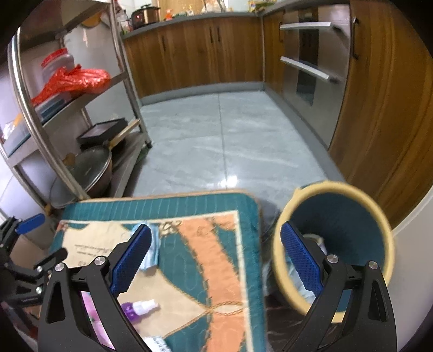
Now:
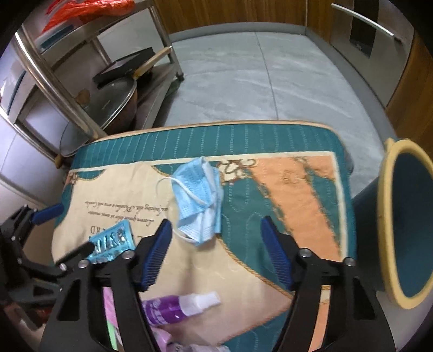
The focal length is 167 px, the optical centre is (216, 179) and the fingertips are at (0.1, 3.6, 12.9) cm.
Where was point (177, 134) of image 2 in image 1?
[136, 203]
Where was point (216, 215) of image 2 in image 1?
[154, 254]
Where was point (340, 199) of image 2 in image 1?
[239, 243]
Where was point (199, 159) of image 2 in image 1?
[147, 221]
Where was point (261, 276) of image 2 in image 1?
[183, 292]
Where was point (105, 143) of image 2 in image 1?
[89, 204]
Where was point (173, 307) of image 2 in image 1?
[129, 309]
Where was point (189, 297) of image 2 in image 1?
[139, 302]
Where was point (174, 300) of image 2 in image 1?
[130, 305]
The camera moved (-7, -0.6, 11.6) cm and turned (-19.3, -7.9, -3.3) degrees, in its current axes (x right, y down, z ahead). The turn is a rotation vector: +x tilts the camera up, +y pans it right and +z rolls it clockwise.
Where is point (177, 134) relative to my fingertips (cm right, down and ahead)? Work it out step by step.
Match in image 1: (136, 203)
Lens distortion: too large to triangulate
Depth ≈ 23.2 cm
Right of the camera ≈ -5.7 cm
Down from the camera ≈ -6.5 cm
From the fingertips = (right, down, depth) - fingertips = (-5.7, -6.5, 23.2) - (0.1, 3.6, 12.9) = (-5.8, -10.1, 10.3) cm
Between the fingers? no
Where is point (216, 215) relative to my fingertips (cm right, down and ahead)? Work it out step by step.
Match in image 1: (154, 254)
Lens distortion: too large to triangulate
Depth ≈ 16.0 cm
Right of the camera = (x - centre x) × depth / focal length = (216 - 216) × 16.0 / 167 = 0.0 cm
Down from the camera = (y - centre y) × depth / focal length = (215 - 179) × 16.0 / 167 = 3.4 cm
From the fingertips = (right, down, depth) - fingertips = (0.0, 3.4, 16.0) - (0.1, 3.6, 12.9) = (-0.1, -0.2, 3.1) cm
Between the fingers? no
